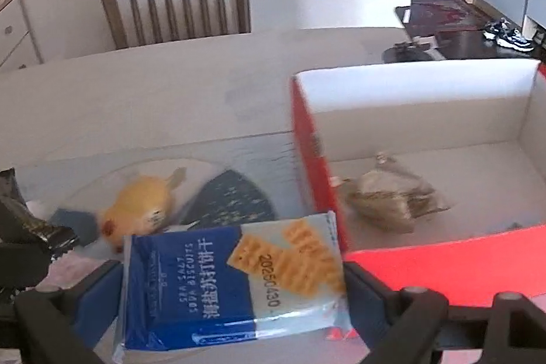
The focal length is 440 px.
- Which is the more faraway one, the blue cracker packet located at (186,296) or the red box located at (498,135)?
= red box
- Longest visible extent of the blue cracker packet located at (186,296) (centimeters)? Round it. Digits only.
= 7
